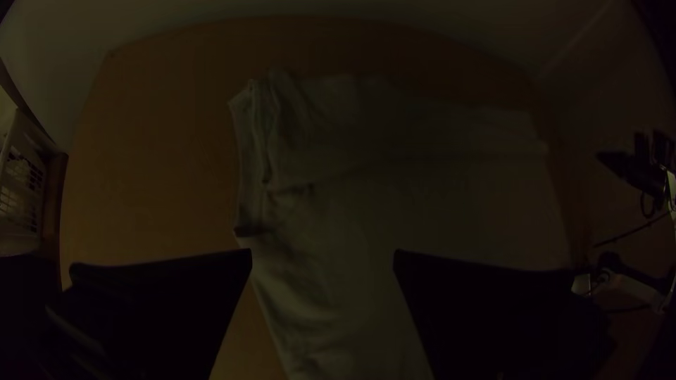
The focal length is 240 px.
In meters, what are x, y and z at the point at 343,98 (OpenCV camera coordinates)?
(0.029, -0.128, 0.311)

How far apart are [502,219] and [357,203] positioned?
0.254m

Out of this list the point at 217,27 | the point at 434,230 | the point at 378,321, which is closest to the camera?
the point at 378,321

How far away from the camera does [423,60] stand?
0.421m

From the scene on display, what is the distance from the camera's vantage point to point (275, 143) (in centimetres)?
24.6

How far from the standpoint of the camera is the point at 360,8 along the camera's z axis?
0.406 metres

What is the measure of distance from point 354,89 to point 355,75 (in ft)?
0.156

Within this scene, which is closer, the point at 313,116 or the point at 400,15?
the point at 313,116

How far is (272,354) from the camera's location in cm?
19.7

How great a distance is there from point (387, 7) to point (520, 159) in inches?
17.00

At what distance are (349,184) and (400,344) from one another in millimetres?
191

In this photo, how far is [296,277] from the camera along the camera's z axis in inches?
8.88

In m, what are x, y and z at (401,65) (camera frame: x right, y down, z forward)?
(0.147, -0.239, 0.393)

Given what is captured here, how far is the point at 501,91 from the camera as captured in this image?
1.540 feet

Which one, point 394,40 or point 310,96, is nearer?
point 310,96

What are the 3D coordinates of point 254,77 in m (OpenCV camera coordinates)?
(-0.099, -0.169, 0.316)

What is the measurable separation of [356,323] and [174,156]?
0.909ft

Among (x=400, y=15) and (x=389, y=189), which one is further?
(x=400, y=15)

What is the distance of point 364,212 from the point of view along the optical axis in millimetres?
266

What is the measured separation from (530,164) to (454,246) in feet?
1.074

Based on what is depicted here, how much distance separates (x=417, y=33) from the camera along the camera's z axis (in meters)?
0.477

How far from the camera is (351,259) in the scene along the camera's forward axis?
0.805 feet

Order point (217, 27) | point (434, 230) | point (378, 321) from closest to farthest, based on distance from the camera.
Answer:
point (378, 321) → point (434, 230) → point (217, 27)
